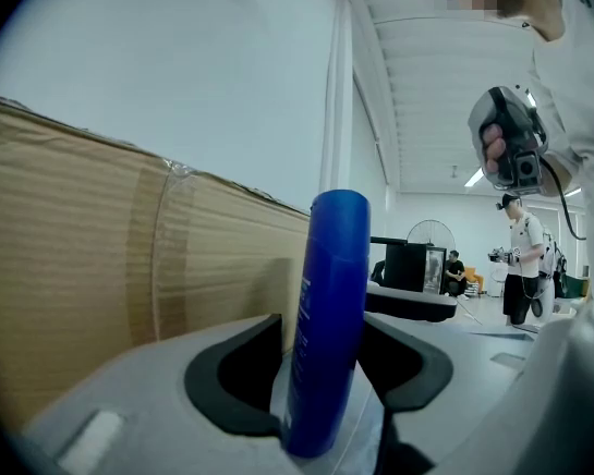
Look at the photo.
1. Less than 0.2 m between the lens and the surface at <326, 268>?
yes
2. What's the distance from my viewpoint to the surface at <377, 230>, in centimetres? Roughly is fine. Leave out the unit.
262
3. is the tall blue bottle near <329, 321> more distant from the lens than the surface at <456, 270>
no
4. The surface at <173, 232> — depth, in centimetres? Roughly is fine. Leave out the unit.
10
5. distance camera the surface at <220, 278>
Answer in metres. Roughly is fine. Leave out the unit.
0.13
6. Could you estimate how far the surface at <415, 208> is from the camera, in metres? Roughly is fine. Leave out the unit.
3.82
